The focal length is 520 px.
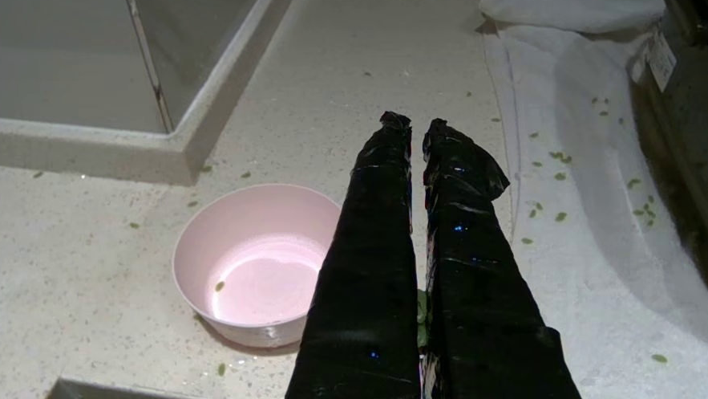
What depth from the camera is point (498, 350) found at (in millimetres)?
77

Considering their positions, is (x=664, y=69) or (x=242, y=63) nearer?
(x=664, y=69)

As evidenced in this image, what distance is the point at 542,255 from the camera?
0.390 metres

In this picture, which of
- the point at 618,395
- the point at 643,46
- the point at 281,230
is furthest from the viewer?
the point at 643,46

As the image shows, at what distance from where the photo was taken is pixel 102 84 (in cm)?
39.4

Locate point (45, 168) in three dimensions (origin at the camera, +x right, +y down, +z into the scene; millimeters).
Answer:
(-262, -27, 449)

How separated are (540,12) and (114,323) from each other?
545 millimetres

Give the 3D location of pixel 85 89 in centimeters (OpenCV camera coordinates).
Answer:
(-20.4, -8.4, 39.9)

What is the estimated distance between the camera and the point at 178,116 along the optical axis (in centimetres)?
42.5

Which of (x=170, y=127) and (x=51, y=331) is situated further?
(x=170, y=127)

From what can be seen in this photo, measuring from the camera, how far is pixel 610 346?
0.337 metres

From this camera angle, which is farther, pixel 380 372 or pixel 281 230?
pixel 281 230

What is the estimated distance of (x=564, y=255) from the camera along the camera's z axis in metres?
0.389

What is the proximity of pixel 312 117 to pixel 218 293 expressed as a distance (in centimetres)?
21.3

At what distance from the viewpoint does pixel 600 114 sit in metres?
0.505

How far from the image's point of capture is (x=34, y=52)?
382 mm

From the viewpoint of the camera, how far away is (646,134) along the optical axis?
481mm

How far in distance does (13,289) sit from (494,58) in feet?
1.639

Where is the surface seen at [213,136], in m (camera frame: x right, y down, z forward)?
(-0.125, -0.057, 0.471)

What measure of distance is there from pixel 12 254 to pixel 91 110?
12.2 centimetres

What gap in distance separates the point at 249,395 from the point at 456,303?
0.268m

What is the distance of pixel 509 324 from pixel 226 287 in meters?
0.312

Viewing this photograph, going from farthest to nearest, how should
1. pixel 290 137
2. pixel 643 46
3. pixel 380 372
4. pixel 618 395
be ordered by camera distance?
pixel 643 46
pixel 290 137
pixel 618 395
pixel 380 372
